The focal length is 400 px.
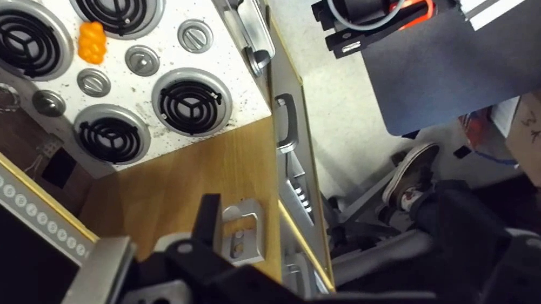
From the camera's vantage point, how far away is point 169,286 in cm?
10.0

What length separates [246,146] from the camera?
66.1cm

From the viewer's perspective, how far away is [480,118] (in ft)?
3.917

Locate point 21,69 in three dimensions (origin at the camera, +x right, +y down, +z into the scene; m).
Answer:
(-0.389, -0.128, 0.614)

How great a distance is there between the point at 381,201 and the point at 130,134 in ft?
3.579

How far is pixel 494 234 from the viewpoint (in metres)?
0.122

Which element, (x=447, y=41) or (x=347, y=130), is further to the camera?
(x=347, y=130)

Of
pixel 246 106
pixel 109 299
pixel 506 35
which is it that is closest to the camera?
pixel 109 299

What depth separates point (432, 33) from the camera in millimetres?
478

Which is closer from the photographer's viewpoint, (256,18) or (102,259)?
(102,259)

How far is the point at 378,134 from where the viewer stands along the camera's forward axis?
1375mm

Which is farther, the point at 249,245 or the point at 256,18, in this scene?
the point at 256,18

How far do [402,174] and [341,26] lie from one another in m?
1.063

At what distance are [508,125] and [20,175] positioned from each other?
1070mm

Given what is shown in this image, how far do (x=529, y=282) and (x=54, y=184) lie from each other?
736 millimetres

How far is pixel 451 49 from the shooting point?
49.0 cm

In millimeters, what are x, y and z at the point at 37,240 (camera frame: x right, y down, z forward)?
(-271, 103, 454)

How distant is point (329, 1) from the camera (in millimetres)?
432

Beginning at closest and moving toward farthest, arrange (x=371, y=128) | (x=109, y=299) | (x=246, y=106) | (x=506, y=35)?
(x=109, y=299) → (x=506, y=35) → (x=246, y=106) → (x=371, y=128)

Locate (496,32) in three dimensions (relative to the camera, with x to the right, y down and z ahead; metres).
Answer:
(0.267, -0.142, 0.478)

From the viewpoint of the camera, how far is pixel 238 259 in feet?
1.648

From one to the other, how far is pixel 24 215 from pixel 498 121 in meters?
1.104

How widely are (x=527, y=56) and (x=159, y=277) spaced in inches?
21.42
